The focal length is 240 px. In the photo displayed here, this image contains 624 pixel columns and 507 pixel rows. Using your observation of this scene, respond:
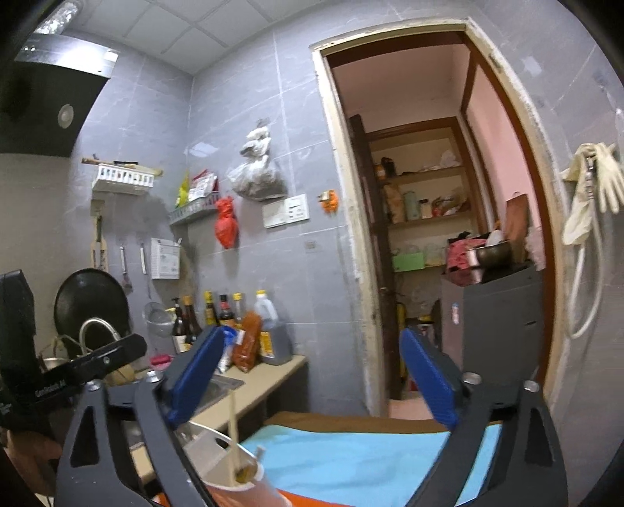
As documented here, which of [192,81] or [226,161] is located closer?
[226,161]

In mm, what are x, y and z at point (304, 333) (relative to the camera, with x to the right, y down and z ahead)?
(-17, 253, 807)

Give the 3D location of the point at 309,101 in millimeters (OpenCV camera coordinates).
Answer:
(-3, -598, 757)

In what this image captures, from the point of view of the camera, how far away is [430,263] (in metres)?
1.716

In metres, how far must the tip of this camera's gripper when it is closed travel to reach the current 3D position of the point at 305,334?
0.711

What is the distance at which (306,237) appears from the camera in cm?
78.6

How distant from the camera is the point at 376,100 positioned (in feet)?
5.605

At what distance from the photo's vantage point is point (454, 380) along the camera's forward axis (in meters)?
0.071

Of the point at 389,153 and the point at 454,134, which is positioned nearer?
the point at 454,134

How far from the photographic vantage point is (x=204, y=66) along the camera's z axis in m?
1.004

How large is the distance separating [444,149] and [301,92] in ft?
5.179

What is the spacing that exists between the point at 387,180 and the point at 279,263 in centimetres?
144.4

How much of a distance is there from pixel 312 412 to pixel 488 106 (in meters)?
1.860

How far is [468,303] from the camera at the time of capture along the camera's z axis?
0.873 meters

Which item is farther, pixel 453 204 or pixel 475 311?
pixel 453 204

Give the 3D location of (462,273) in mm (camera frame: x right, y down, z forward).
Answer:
(909, 77, 1221)

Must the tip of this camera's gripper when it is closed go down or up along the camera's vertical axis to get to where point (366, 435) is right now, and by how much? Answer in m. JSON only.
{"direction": "down", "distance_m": 0.259}

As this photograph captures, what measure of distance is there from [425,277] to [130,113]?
2.214 m

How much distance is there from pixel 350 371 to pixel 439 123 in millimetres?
2005

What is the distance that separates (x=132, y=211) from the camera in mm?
767

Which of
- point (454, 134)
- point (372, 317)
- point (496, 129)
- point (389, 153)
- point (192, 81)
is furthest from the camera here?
point (389, 153)

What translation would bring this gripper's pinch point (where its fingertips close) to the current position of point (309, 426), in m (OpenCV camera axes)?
(-0.001, 0.281, 0.251)

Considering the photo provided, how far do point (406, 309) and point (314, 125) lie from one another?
62.22 inches

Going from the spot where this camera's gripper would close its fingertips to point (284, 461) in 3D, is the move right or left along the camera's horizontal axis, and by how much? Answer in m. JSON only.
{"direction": "left", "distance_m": 0.043}

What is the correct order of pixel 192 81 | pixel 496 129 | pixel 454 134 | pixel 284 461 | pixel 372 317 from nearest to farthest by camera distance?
pixel 284 461 → pixel 372 317 → pixel 496 129 → pixel 192 81 → pixel 454 134

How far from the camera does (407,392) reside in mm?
1464

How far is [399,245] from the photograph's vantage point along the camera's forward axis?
1.943 metres
